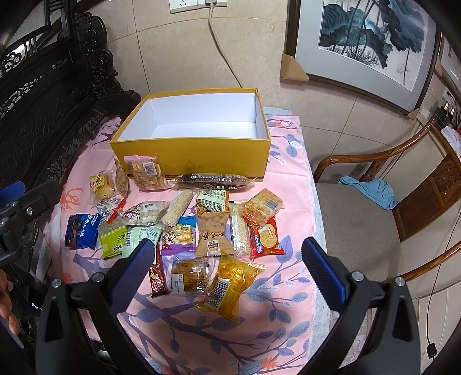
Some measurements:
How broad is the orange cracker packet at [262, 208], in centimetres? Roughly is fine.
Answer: I'd say 5 centimetres.
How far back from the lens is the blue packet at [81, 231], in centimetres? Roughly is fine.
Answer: 28 centimetres.
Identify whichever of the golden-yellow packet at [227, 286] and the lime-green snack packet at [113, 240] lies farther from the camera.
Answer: Looks like the lime-green snack packet.
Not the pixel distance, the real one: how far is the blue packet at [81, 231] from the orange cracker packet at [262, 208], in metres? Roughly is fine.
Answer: About 0.38 metres, straight-line.
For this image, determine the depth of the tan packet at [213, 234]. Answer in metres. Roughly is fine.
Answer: The depth is 0.29 metres.
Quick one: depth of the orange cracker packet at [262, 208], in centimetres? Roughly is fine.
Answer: That's 29 centimetres.
